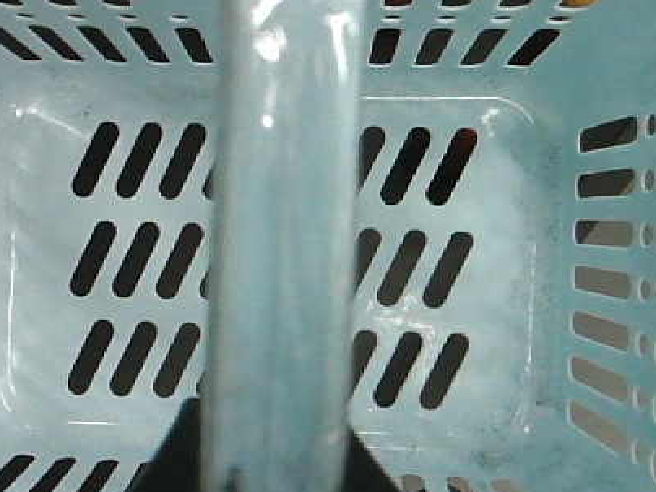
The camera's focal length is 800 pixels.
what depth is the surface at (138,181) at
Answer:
32.3 centimetres.
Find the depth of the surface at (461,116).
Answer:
31.8 centimetres.
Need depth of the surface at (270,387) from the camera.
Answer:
7.1 centimetres.
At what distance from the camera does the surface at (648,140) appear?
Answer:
25.8 centimetres.
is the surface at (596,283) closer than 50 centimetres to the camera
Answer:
Yes.
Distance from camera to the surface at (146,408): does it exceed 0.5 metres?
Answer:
No.
